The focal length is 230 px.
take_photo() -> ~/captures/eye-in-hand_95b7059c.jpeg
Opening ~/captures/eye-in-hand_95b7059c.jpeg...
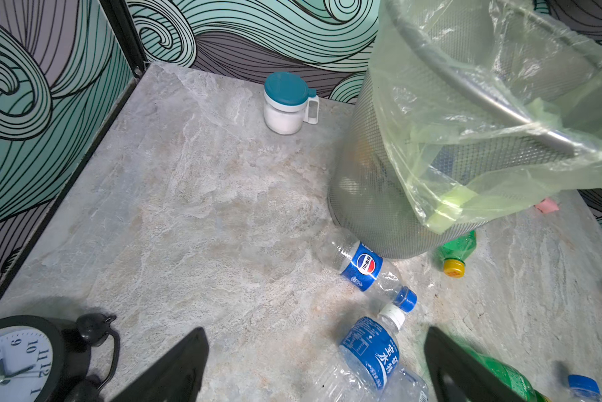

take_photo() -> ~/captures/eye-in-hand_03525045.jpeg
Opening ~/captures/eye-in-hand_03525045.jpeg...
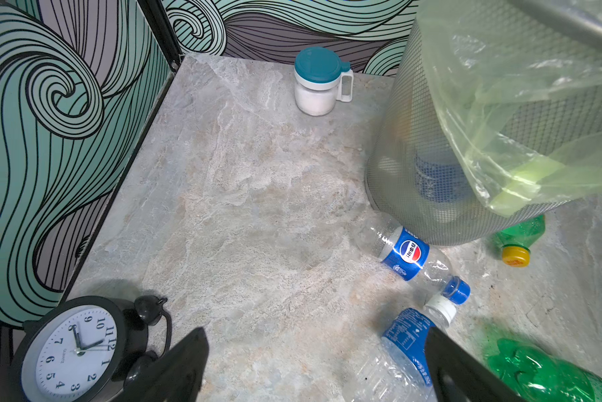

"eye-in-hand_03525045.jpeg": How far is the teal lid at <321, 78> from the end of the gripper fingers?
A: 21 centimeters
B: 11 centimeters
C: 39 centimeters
C: 39 centimeters
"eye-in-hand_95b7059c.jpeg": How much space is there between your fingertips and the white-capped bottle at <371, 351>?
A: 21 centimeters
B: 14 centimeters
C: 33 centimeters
A: 21 centimeters
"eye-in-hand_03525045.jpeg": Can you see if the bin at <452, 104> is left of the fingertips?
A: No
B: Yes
A: No
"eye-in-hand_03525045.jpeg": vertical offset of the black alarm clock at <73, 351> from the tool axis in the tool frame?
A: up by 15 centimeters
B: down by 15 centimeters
B: down by 15 centimeters
